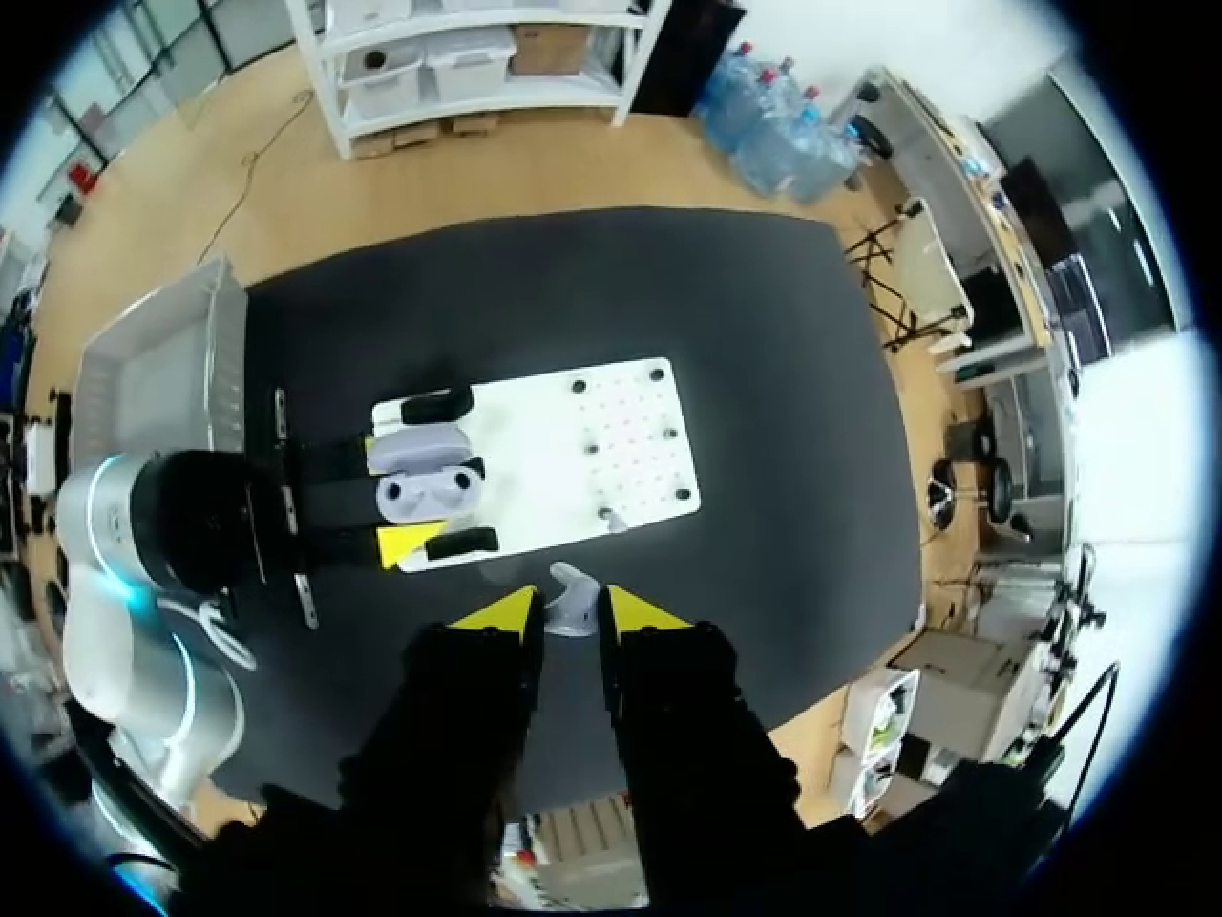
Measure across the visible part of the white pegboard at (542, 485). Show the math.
Real span ≈ 15.6 cm
Endpoints: (524, 379), (553, 545)
Span in the image = sqrt((553 - 524)^2 + (545 - 379)^2) = 169 px
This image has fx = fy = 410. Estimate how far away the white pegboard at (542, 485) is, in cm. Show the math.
Depth = focal length * real span / span in the image = 410 * 15.6 / 169 = 37.8 cm
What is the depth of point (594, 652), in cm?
36.2
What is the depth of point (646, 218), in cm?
42.6
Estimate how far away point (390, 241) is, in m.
0.371
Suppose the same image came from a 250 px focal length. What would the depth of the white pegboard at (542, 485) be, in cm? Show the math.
Depth = focal length * real span / span in the image = 250 * 15.6 / 169 = 23.1 cm
